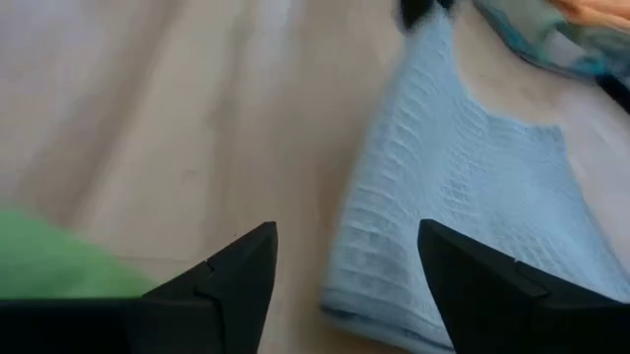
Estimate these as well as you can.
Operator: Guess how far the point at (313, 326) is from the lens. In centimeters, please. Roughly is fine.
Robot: roughly 12 centimeters
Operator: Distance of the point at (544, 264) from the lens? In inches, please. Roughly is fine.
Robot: roughly 7 inches
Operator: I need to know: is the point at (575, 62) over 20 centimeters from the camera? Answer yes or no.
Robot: yes
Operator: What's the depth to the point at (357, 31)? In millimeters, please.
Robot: roughly 294 millimeters
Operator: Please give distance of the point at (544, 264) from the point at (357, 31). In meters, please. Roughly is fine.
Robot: roughly 0.24 meters
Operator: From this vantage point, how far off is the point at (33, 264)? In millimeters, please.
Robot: roughly 84 millimeters
